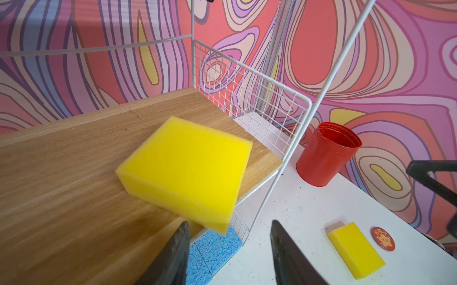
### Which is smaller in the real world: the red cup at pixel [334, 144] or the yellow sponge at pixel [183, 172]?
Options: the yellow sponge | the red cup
the yellow sponge

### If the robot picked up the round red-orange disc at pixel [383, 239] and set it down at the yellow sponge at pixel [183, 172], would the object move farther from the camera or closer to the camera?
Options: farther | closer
closer

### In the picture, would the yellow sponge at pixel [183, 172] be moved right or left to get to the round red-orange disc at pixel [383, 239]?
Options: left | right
right

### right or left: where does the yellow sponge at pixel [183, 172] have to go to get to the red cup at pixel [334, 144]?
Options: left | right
right

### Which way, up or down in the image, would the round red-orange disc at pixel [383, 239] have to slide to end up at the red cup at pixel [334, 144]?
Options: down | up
up

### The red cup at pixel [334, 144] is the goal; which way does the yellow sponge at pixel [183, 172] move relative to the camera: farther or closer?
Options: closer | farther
farther

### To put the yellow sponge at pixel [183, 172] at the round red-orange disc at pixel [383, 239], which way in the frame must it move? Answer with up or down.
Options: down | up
down

